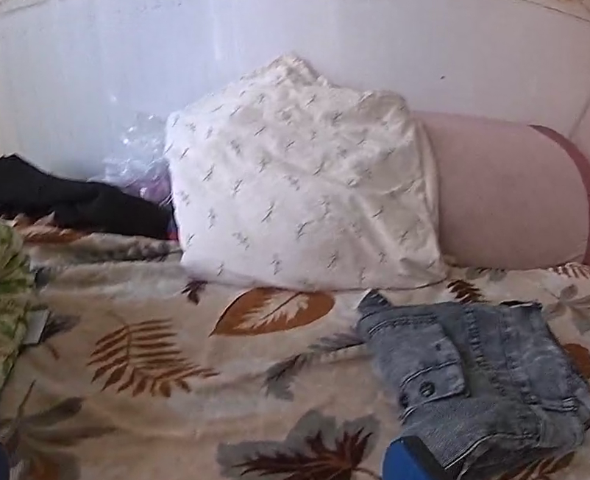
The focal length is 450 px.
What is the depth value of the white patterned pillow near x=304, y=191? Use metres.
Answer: 0.597 metres.
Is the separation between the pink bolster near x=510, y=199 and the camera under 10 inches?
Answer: No.
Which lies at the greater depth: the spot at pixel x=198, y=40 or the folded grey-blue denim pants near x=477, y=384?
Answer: The spot at pixel x=198, y=40.
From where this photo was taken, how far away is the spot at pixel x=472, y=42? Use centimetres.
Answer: 88.1 centimetres.
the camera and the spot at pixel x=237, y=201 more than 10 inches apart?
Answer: Yes.
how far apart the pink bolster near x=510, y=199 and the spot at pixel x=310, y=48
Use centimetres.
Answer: 48.0 centimetres.
